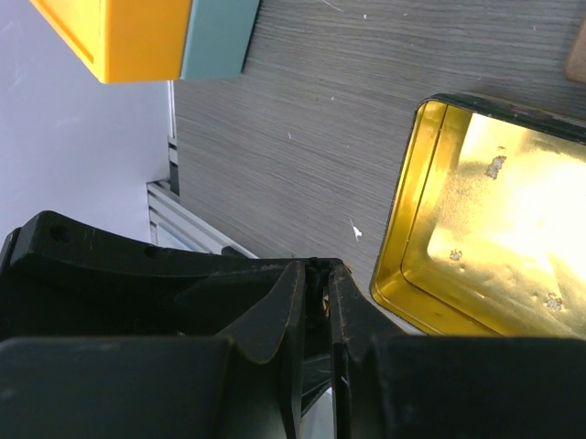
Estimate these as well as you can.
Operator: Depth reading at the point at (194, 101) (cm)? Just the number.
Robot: 51.6
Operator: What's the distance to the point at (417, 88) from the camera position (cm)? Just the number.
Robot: 29.8
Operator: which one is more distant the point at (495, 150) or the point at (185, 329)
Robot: point at (495, 150)
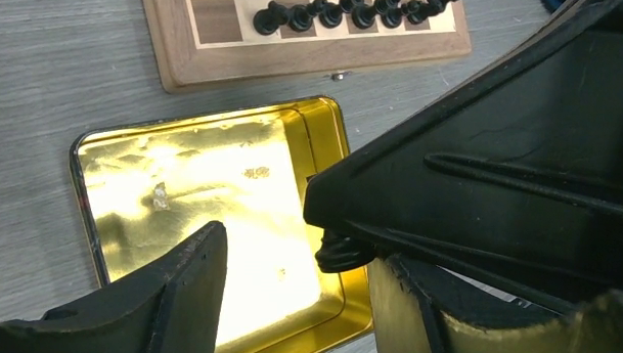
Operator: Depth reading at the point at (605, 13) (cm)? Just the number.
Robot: 8.2
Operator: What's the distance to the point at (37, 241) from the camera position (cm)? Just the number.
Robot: 25.5
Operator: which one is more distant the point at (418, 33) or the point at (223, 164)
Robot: point at (418, 33)
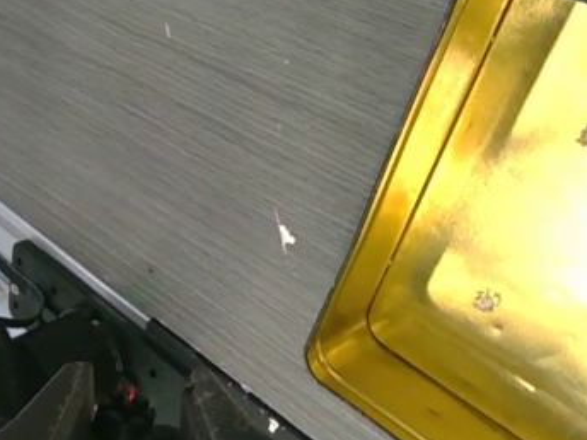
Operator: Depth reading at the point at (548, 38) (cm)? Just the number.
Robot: 27.9
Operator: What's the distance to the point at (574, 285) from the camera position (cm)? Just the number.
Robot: 29.5
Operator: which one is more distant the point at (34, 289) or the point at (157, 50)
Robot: point at (34, 289)
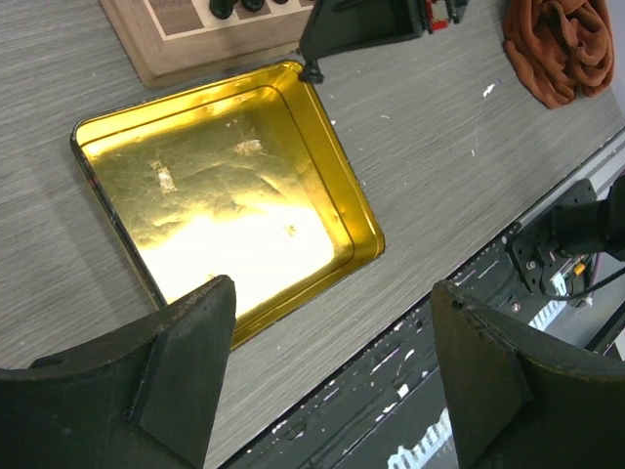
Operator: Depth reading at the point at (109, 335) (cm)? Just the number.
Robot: 9.4
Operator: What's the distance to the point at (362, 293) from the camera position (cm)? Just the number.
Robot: 38.6
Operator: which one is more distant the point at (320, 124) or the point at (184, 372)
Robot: point at (320, 124)
